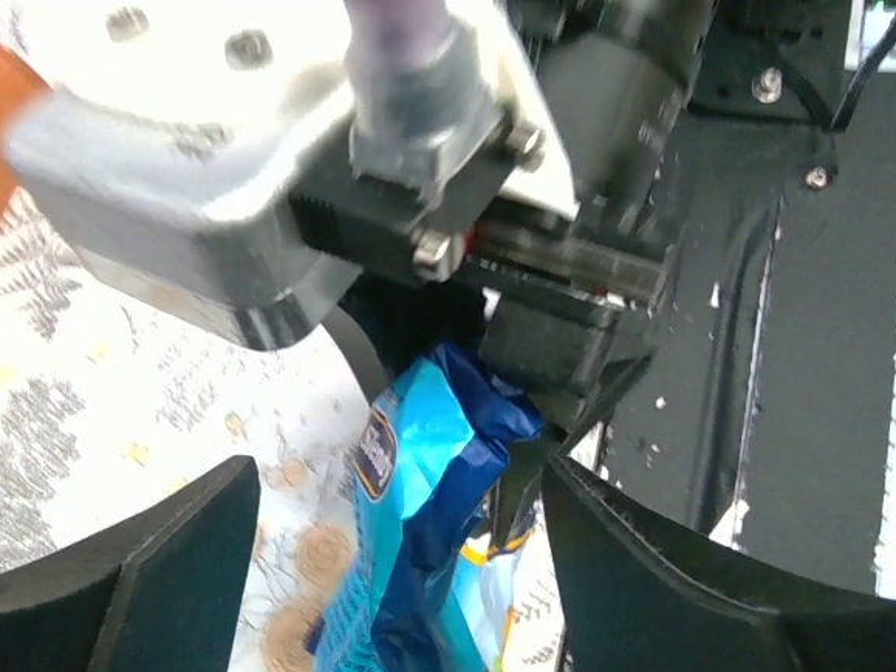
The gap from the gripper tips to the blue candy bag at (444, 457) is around 2 centimetres.
